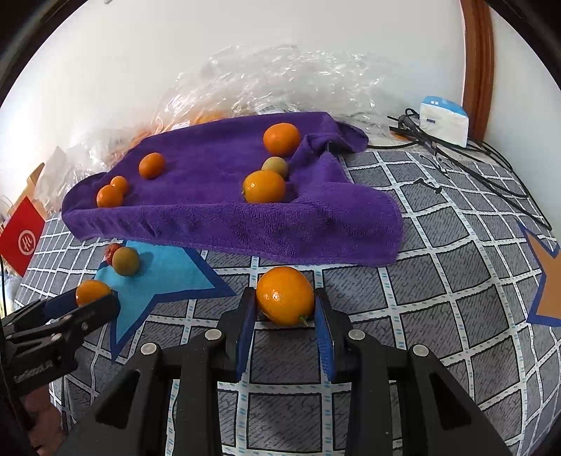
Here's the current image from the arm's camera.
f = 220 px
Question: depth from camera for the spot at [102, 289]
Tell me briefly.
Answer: Roughly 12.5cm from the viewpoint.

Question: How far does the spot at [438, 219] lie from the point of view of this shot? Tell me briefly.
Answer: 14.3cm from the camera.

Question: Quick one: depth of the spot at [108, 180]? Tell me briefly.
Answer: I'd say 23.9cm.

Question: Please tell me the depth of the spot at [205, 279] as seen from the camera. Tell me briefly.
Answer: Maybe 14.4cm.

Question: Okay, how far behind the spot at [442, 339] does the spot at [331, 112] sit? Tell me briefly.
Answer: 21.7cm more distance.

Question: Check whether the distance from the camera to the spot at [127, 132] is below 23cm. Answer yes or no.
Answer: no

